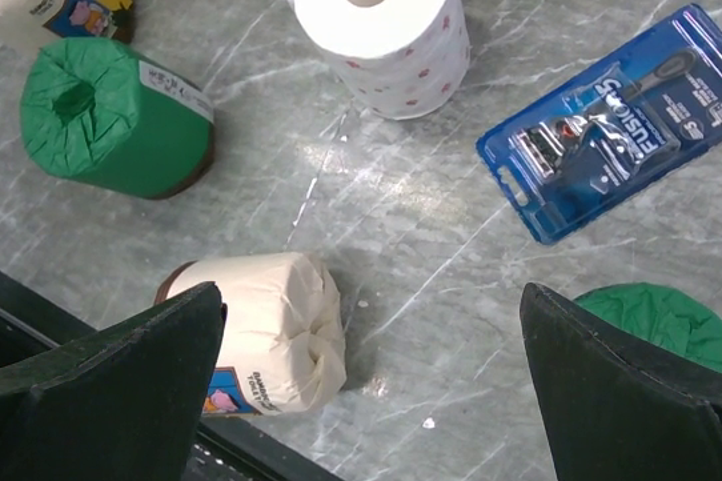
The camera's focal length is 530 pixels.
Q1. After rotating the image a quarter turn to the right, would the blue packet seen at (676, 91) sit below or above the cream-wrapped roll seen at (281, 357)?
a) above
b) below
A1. b) below

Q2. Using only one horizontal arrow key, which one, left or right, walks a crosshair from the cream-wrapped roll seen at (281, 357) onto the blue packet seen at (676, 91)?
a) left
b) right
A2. b) right

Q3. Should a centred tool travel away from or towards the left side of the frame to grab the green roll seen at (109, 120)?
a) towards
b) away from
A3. a) towards

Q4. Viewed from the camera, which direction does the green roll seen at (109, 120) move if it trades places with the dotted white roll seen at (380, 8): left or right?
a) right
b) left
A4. a) right

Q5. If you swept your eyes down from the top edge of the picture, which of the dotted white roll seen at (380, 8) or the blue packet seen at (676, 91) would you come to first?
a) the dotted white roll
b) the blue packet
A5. a) the dotted white roll

